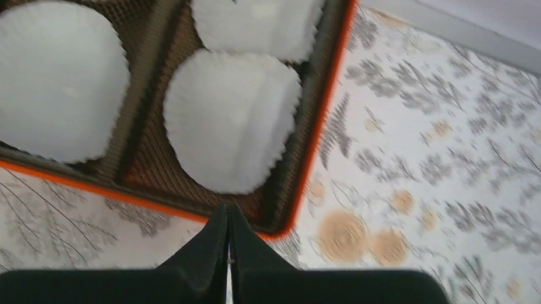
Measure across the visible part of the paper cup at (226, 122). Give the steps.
Real size ~ 10.0 cm
Opposite edges: (213, 190), (240, 55)
Size in pixels = sqrt((240 - 213)**2 + (190 - 55)**2) = 138 px
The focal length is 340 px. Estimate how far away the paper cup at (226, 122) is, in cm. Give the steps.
Distance = focal length * real size / size in pixels = 340 * 10.0 / 138 = 24.6 cm
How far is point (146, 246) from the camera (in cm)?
22.8
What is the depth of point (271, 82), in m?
0.245
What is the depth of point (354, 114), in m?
0.260
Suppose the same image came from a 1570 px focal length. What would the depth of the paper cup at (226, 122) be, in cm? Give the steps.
Distance = focal length * real size / size in pixels = 1570 * 10.0 / 138 = 113.8 cm
